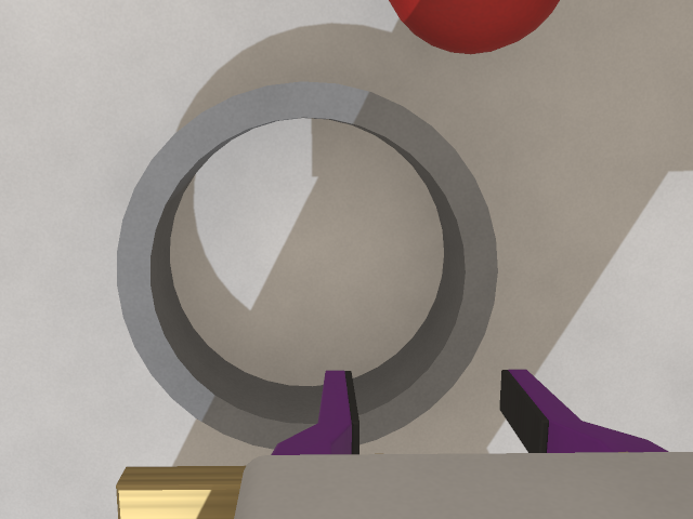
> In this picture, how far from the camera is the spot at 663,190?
183 millimetres
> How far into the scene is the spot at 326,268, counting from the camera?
181 millimetres
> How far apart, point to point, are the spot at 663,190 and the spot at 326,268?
95 millimetres
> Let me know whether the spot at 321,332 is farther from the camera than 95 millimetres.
Yes
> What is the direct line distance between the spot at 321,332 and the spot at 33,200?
86 millimetres
